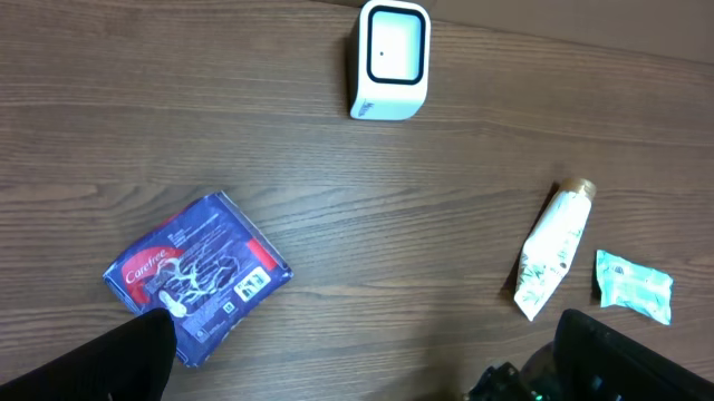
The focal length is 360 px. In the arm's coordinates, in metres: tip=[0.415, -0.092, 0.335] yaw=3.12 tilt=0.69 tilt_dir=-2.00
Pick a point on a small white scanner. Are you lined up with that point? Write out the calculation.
Small white scanner: at (387, 51)
Going straight down, the gripper lands at: (269, 278)
Offset right in the image ≈ 0.119 m
Offset up in the image ≈ 0.260 m
Image right, in the arm's axes = (cos(yaw), sin(yaw)) = (cos(3.12), sin(3.12)) = (-1.000, 0.022)
Image up, in the arm's axes = (-sin(yaw), cos(yaw)) = (-0.022, -1.000)
Move = offset right × image right + offset up × image up = 0.119 × (-1.000, 0.022) + 0.260 × (-0.022, -1.000) = (-0.125, -0.257) m
Target = tip + move = (0.415, -0.092) + (-0.125, -0.257) = (0.290, -0.349) m
Distance to move = √((-0.125)² + (-0.257)²) = 0.286 m
Lined up (within 0.02 m)? 0.286 ≥ 0.02, so no
